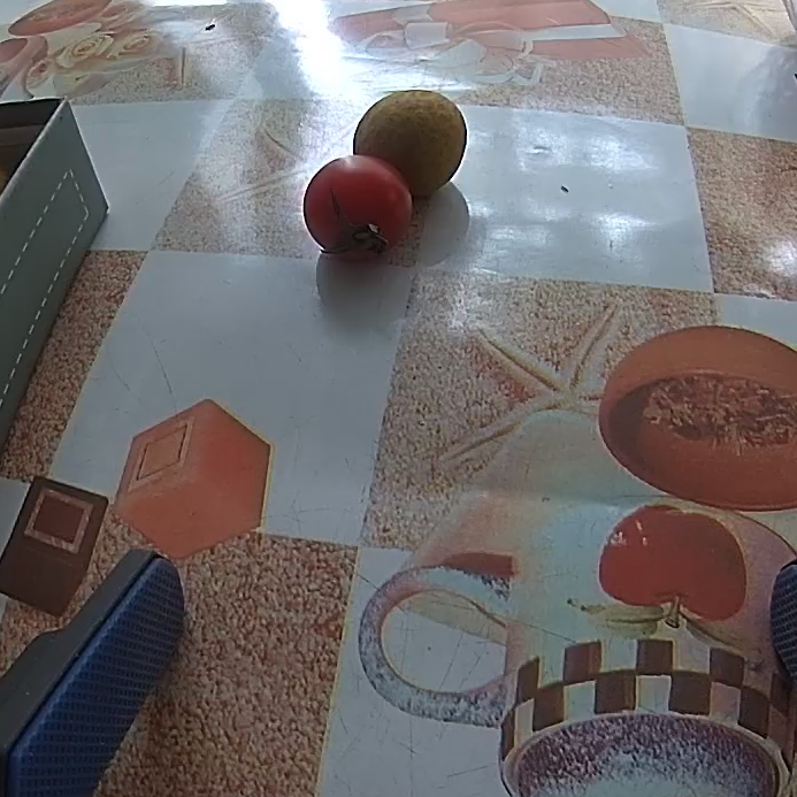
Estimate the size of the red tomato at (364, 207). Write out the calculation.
True span ~ 2.2 cm
Endpoints: (304, 207), (411, 207)
Apparent span = 411 - 304 = 107 px
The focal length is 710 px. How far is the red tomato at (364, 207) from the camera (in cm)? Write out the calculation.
Distance from the camera = focal length * true span / apparent span = 710 * 2.2 / 107 = 14.6 cm
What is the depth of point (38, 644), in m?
0.08
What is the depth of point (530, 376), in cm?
13.8
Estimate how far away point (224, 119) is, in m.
0.19
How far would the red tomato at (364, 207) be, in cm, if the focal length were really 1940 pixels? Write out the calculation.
Distance from the camera = focal length * true span / apparent span = 1940 * 2.2 / 107 = 39.9 cm
